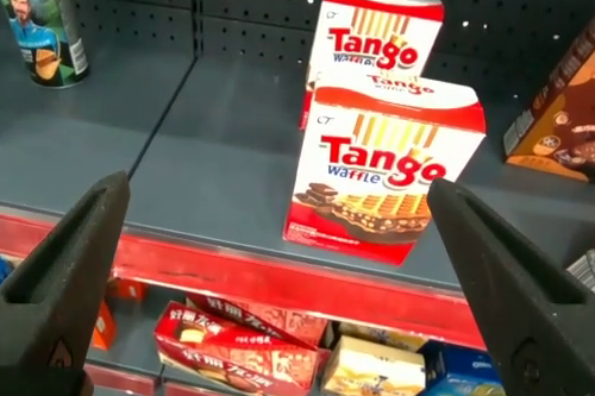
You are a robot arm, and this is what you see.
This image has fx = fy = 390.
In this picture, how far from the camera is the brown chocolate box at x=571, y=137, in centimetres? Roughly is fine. About 38 cm.
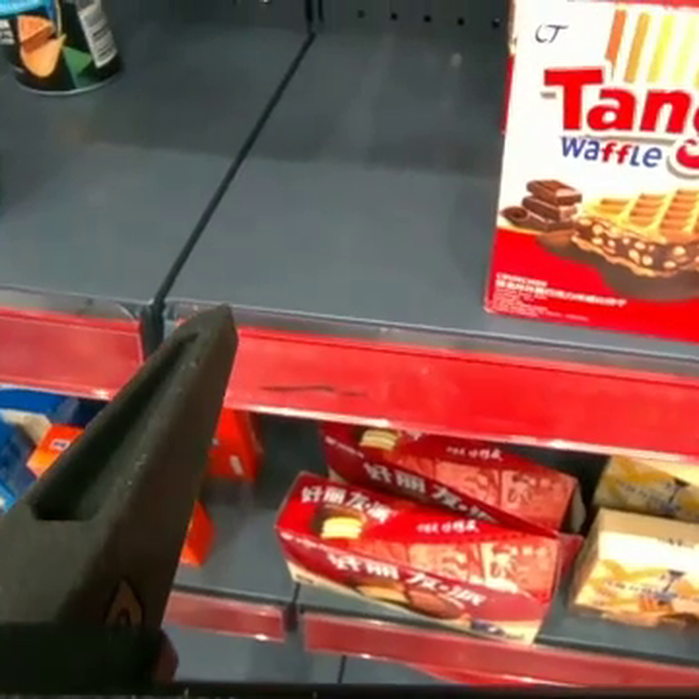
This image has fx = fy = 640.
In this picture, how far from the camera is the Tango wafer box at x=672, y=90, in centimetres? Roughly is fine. About 20 cm.
